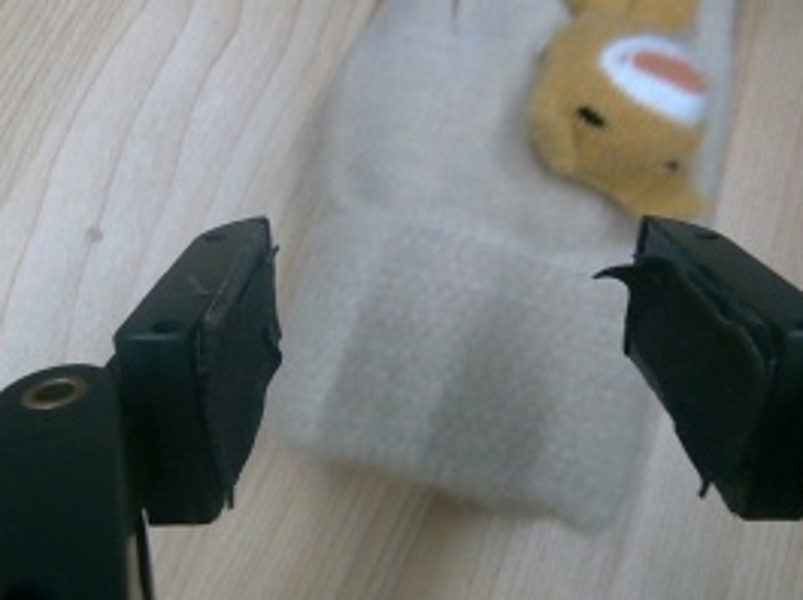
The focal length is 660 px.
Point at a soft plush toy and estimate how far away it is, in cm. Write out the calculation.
Location: (619, 92)
Edge pixels: (543, 66), (698, 66)
Span in the image = 698 - 543 = 155 px
Actual span ≈ 3.0 cm
Distance from the camera = focal length * actual span / span in the image = 660 * 3.0 / 155 = 12.8 cm
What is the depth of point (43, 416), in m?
0.07
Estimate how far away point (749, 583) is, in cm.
15.6
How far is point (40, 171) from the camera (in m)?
0.17
